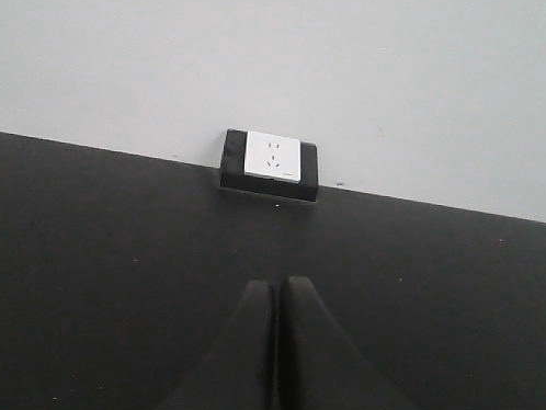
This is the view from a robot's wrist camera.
Does the surface at (145, 379) lie farther from the camera than the surface at (183, 120)? Answer: No
How far into the scene is the surface at (384, 406), counting from the camera? Answer: The distance between the lens and the surface at (384, 406) is 7.4 cm.
How far is the surface at (188, 319) located from the surface at (384, 406)? Answer: The straight-line distance between the surface at (188, 319) and the surface at (384, 406) is 40.7 cm.
Checking: how far is the surface at (289, 306) from the surface at (514, 236)? Answer: The vector from the surface at (289, 306) to the surface at (514, 236) has a length of 83.4 cm.
I want to know how far the surface at (289, 306) is from the camera. Answer: Looking through the camera, the surface at (289, 306) is about 10.6 cm away.
What's the z-distance of the surface at (514, 236) from the camera? Answer: Along the camera's viewing axis, the surface at (514, 236) is 85.1 cm out.
Which is farther away in this picture, the surface at (542, 76) or the surface at (188, 319)? Answer: Between the surface at (542, 76) and the surface at (188, 319), the more distant from the lens is the surface at (542, 76).
